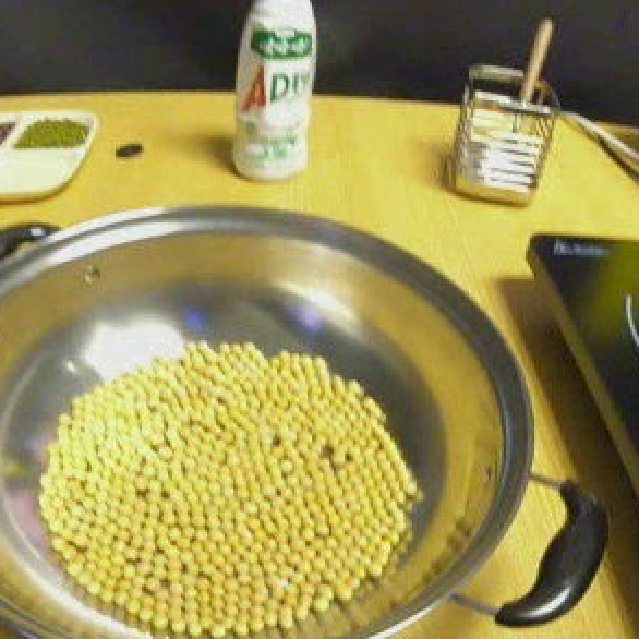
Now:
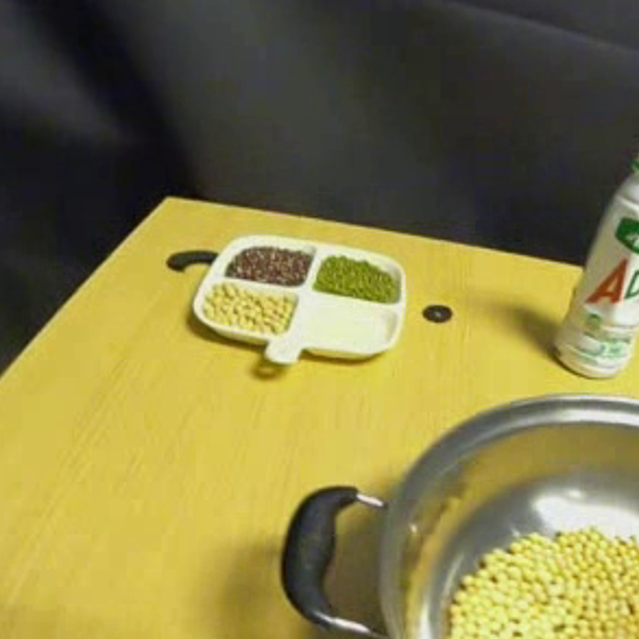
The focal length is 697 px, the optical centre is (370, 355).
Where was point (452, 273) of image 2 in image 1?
[156, 117]
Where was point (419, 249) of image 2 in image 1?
[129, 102]
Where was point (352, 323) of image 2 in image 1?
[37, 169]
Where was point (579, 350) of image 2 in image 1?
[246, 157]
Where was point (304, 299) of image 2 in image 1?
out of view
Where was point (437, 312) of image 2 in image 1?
[128, 150]
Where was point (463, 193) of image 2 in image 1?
[178, 54]
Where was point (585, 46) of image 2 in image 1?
out of view
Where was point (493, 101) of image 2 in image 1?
out of view
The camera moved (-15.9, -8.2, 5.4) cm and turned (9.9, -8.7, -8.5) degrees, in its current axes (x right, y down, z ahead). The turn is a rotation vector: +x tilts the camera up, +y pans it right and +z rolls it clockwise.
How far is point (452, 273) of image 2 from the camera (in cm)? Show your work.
Match in image 1: (156, 117)
Lens distortion: too large to triangulate
Depth ~ 65.5 cm
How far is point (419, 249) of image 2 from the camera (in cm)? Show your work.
Match in image 1: (129, 102)
Lens distortion: too large to triangulate
Depth ~ 68.8 cm
